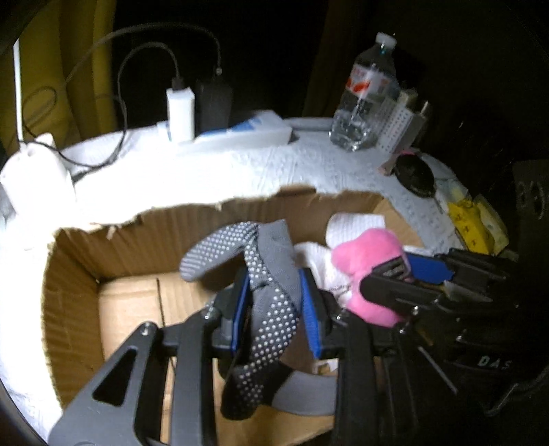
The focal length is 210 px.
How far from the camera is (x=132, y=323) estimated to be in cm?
11.5

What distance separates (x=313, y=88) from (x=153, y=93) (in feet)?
2.237

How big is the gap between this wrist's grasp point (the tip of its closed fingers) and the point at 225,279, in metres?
0.047

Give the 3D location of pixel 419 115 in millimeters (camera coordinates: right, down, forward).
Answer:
(303, -219, 315)

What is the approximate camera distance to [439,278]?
0.377 ft

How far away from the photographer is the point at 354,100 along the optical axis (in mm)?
280

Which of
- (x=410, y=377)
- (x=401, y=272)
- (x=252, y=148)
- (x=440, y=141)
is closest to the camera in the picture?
(x=410, y=377)

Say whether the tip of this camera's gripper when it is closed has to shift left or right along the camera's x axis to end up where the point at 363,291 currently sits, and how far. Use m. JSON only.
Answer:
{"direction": "right", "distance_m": 0.055}

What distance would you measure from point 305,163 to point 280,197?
0.172 m

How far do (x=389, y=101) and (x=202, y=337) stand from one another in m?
0.462

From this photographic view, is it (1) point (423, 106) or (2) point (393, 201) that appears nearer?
(2) point (393, 201)

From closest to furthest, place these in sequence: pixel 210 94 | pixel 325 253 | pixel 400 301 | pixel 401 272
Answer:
1. pixel 400 301
2. pixel 401 272
3. pixel 325 253
4. pixel 210 94

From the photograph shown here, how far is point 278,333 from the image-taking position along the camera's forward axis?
92 mm

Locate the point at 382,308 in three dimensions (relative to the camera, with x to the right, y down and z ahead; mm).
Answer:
(71, 56, 113)

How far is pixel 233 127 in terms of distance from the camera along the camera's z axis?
261 mm

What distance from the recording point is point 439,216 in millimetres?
304

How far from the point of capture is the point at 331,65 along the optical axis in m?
0.685

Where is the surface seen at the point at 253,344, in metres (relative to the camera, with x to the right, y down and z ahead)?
(-0.009, 0.059, 0.088)

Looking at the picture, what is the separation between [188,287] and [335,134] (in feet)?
1.100

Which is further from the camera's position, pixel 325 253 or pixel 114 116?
pixel 114 116

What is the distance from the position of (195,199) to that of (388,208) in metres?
0.189

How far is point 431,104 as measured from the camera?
13.59 inches

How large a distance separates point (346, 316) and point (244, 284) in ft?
0.169

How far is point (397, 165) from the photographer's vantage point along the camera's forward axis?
0.315 metres

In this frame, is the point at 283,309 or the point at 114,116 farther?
the point at 114,116

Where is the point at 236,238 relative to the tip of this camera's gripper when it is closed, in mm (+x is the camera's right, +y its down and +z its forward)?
(-21, -24, -6)

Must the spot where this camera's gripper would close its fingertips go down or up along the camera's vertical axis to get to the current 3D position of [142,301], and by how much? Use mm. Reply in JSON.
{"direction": "down", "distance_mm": 25}
